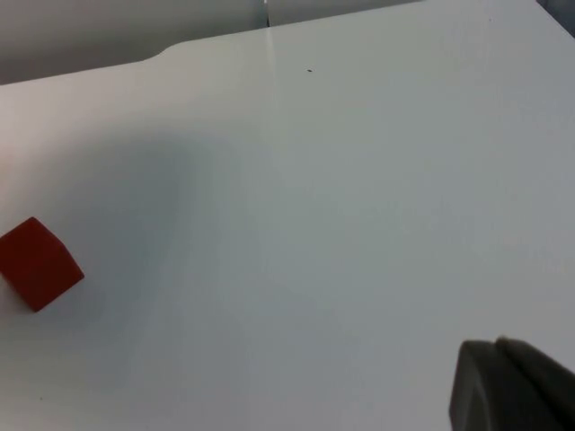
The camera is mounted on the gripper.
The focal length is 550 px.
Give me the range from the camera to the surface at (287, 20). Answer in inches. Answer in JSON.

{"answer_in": 29.9}

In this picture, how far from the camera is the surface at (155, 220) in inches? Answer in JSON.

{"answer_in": 20.8}

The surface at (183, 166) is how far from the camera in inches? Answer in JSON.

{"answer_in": 22.7}

